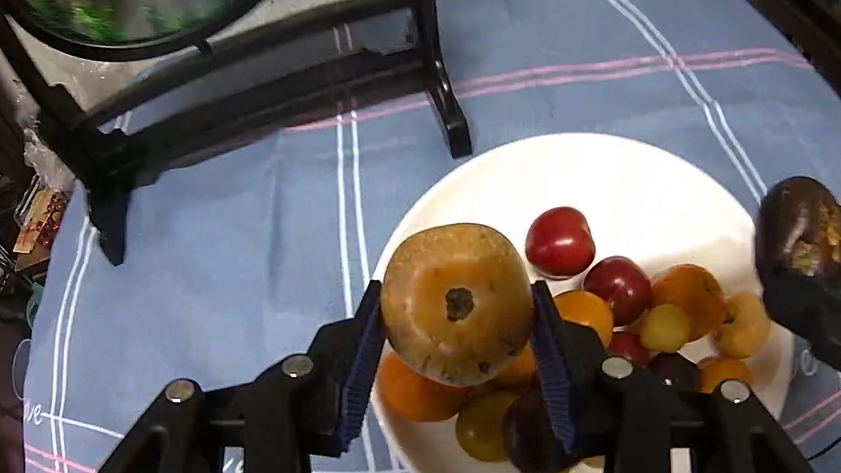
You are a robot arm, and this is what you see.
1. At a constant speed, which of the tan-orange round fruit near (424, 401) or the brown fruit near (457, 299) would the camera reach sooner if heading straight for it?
the brown fruit
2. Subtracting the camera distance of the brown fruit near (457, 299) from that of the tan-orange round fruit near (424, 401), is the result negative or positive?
positive
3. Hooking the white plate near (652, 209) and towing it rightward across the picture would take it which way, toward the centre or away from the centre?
away from the centre
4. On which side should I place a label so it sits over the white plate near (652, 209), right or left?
right
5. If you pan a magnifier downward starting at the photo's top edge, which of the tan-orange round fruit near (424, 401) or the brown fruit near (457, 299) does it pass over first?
the brown fruit
